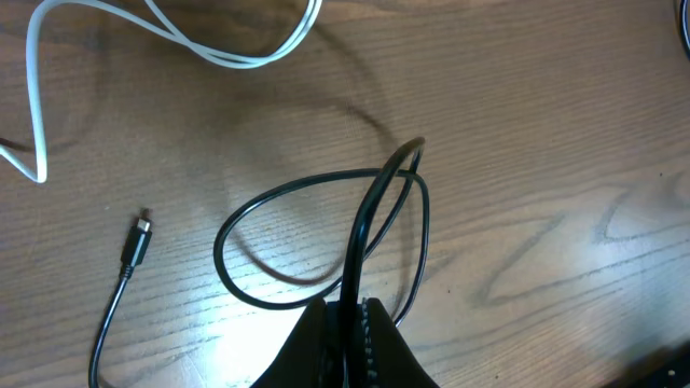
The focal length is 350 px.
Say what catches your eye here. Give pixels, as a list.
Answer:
- white cable (232, 60)
- black cable (303, 183)

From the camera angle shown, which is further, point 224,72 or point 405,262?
point 405,262

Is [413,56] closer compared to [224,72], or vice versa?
[224,72]

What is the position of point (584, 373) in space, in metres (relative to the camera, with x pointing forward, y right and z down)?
(0.339, 0.232, 0.175)

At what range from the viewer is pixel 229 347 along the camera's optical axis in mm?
226

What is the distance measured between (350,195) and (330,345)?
166 millimetres

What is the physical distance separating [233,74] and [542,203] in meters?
0.26

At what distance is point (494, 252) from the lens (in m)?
0.29

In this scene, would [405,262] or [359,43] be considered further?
[405,262]

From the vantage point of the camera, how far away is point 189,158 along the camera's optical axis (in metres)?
0.21

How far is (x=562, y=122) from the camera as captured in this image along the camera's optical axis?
0.964 feet

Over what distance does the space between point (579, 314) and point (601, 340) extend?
45mm

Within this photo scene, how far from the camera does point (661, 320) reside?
1.207ft

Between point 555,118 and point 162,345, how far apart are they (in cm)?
33.7

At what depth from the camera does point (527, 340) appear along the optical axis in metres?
0.31

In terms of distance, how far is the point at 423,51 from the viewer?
0.25 m

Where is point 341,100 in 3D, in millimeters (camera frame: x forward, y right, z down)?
(231, -4, -62)

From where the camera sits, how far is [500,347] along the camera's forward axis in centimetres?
30.1
